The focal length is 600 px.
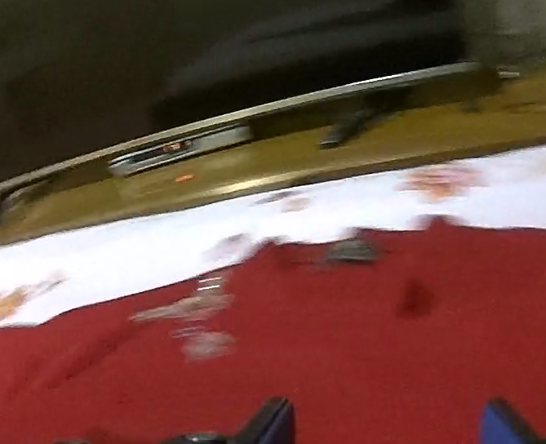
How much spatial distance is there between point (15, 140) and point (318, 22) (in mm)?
696

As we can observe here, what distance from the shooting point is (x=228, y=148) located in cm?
108.5

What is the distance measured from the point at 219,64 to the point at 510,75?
48.3 centimetres

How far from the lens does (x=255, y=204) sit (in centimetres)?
56.3

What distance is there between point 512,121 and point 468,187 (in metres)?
0.40

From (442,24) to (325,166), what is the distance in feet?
0.91

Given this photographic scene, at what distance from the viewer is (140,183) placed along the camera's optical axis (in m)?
1.12

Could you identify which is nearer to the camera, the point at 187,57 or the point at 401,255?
the point at 401,255

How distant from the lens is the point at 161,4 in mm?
974

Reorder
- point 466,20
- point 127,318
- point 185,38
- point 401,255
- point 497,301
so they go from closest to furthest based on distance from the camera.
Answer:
point 497,301, point 401,255, point 127,318, point 466,20, point 185,38

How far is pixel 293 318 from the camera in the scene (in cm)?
34.7

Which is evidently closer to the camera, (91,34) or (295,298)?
(295,298)

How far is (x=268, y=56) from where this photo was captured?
3.153ft

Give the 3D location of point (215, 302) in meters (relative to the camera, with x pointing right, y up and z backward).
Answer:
(-0.039, -0.052, -0.399)

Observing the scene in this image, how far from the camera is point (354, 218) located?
18.49 inches

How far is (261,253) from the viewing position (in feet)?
1.42

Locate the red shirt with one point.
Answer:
(528, 335)

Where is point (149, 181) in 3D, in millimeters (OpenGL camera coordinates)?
(-228, 75, -1104)
